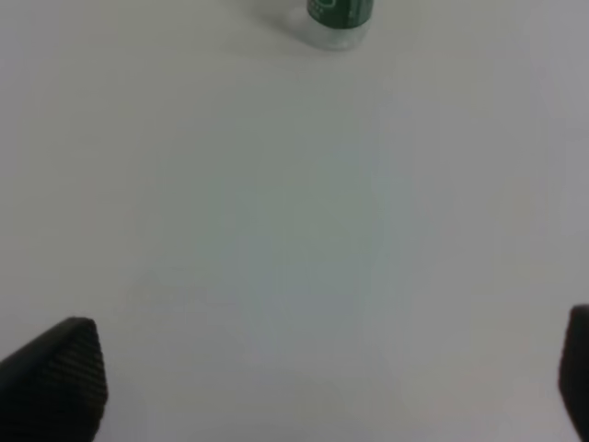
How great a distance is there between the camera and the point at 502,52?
18.58 inches

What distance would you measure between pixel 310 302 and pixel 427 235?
3.54 inches

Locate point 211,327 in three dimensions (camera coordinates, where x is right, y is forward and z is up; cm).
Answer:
(-4.6, 31.5, -6.2)

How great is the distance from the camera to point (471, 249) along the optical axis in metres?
0.353

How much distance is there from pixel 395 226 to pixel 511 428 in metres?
0.132

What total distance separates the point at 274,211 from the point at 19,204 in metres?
0.161

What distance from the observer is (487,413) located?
293mm

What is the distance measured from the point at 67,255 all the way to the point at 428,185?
0.235 metres

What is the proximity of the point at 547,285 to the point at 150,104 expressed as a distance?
0.296 m

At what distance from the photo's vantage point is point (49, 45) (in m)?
0.452

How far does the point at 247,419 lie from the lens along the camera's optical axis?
28.6cm

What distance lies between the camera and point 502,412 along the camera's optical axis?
0.963 feet

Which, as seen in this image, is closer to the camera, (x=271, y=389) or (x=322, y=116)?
(x=271, y=389)

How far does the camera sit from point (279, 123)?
0.409 meters

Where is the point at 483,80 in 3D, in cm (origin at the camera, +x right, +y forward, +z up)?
(15.1, 44.9, 10.9)

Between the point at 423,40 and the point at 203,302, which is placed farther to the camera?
the point at 423,40

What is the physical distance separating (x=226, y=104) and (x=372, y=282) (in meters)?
0.177

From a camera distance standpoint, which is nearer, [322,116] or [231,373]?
[231,373]

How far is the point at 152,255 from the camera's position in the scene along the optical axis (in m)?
0.341

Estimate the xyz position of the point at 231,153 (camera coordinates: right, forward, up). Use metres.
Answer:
(-0.044, 0.390, 0.045)

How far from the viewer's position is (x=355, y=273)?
339mm
